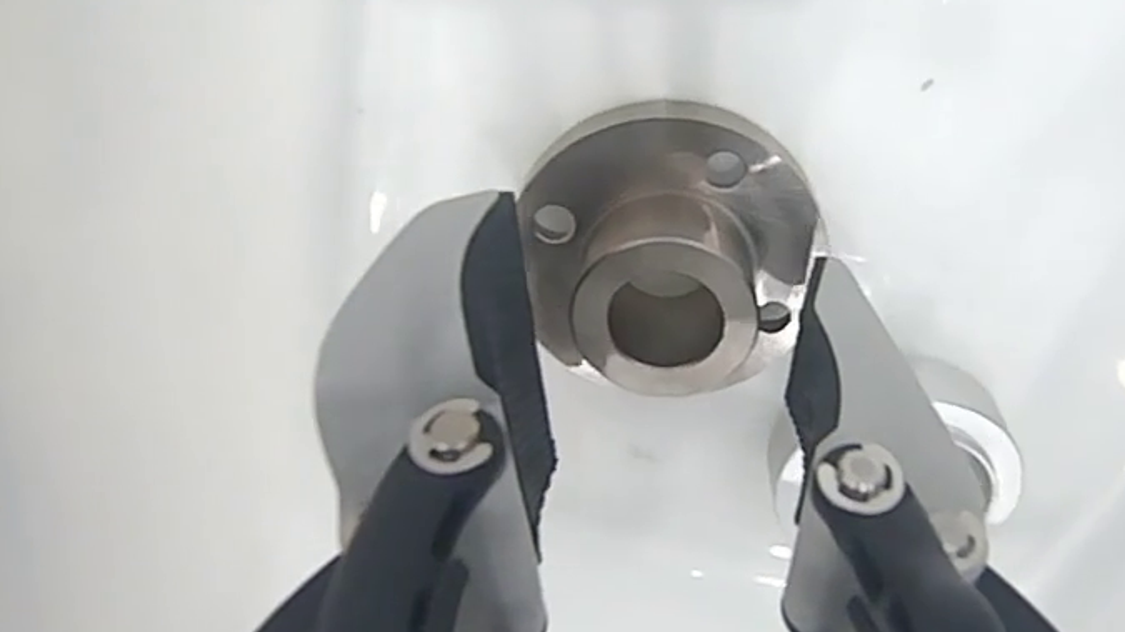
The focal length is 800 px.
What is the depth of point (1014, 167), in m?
0.136
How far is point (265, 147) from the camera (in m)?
0.139
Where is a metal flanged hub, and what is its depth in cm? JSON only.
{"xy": [660, 259], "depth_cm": 12.4}
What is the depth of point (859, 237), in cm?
14.4
